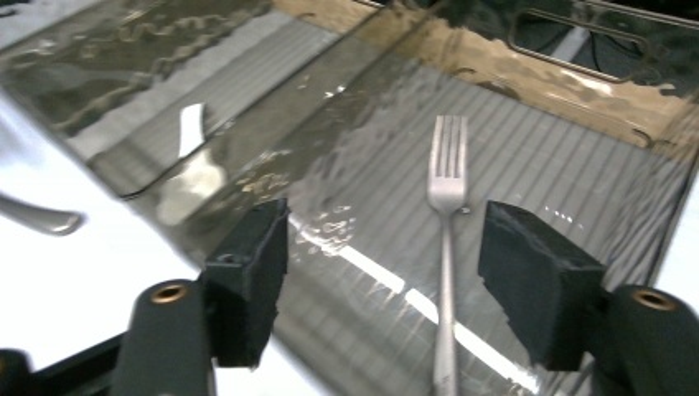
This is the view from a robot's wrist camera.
**Pixel (317, 164) to the fork near (445, 190), how far in mm? Return JSON.**
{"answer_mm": 85}

**What's the distance from my viewpoint to the fork near (445, 190) in mm? Return JSON.**
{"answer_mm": 231}

**I want the one farther from the camera, pixel (233, 18) or pixel (53, 350). Return JSON.**
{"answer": "pixel (233, 18)"}

**Camera distance of pixel (317, 164) in mm? Return JSON.**
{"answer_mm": 234}

**Give an estimate of the distance between pixel (134, 165) and pixel (464, 248). [mm] Return JSON.**
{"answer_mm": 249}

